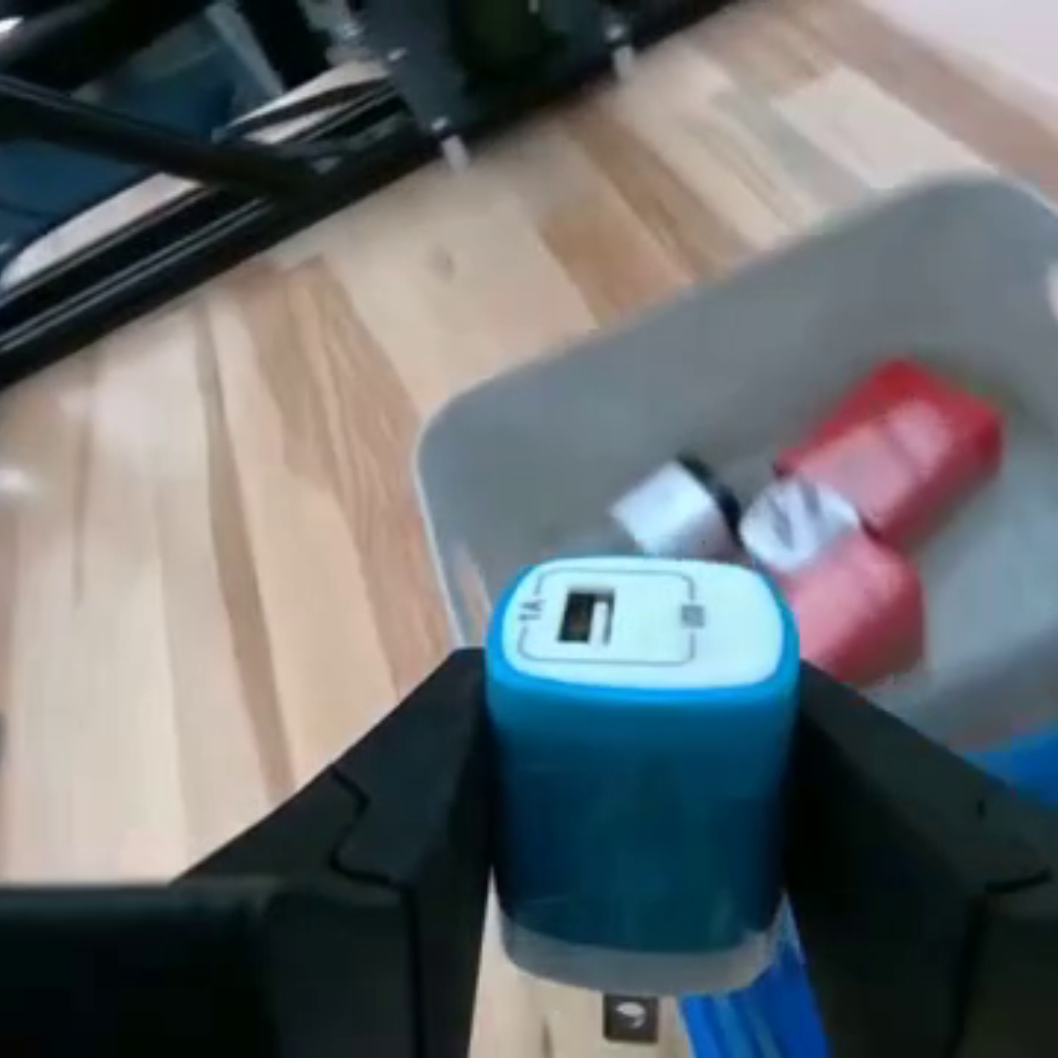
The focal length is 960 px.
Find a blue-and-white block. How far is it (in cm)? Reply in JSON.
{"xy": [645, 759], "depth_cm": 8.4}
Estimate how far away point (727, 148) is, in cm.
47.4
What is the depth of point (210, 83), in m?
1.50
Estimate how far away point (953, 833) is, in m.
0.07
